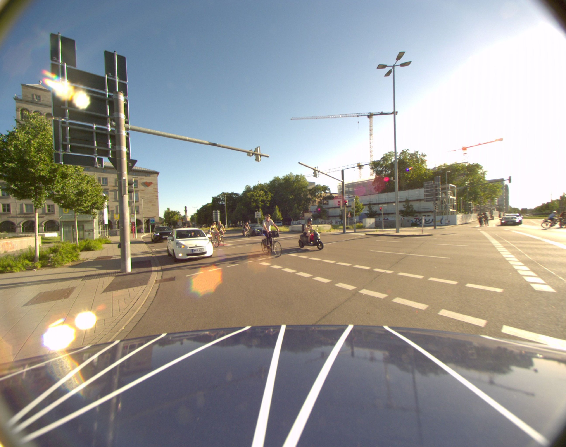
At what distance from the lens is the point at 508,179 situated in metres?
23.2

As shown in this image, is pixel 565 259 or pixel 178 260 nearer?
pixel 565 259

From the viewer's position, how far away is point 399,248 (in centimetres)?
1029

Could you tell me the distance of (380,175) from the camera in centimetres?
6185

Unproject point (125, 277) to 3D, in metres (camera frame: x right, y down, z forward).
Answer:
(-5.40, 1.77, 6.78)

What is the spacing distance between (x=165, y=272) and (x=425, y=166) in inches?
3047

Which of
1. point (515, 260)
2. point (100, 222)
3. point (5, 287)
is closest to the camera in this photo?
point (5, 287)

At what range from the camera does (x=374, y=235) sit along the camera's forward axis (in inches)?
646

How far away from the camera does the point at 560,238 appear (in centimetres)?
440

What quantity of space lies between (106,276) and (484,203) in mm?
81994

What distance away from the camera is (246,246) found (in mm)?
13953

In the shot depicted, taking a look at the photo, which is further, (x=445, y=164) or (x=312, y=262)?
(x=445, y=164)

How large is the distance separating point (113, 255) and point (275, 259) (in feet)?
33.6

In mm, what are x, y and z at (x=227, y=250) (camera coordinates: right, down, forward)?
(-3568, 1571, 12484)

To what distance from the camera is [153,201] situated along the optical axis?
215 feet

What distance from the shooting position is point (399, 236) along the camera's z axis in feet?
48.9

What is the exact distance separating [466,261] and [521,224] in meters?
38.1

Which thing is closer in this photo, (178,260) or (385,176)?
(178,260)

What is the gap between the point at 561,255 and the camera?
167 inches

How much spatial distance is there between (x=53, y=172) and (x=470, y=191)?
76411mm

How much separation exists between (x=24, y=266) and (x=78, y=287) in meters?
4.19

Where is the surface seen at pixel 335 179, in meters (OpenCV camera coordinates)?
(4.83, -4.25, 18.48)

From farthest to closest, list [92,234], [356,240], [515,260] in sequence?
[92,234] → [356,240] → [515,260]
